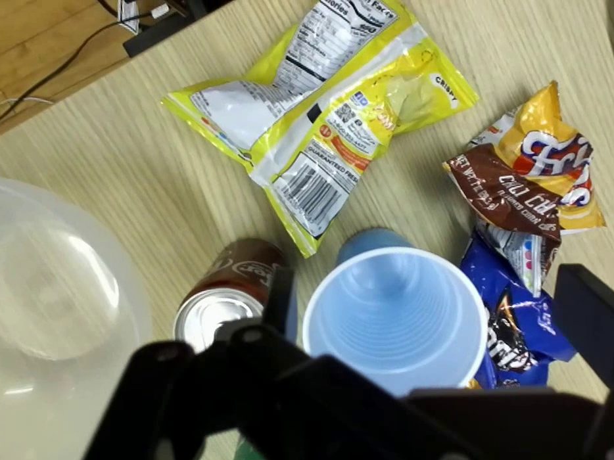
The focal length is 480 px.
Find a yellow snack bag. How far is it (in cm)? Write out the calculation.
Location: (543, 148)
Edge pixels: (510, 111), (590, 228)
Apparent size = √((590 − 510)² + (228 − 111)²) = 142 px
Physical size ≈ 10.0 cm
Depth = focal length × physical size / apparent size = 480 × 10.0 / 142 = 33.8 cm
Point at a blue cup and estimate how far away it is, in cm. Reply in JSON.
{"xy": [397, 316], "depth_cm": 33.0}
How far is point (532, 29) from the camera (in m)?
0.33
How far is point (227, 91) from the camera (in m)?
0.28
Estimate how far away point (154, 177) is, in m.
0.34
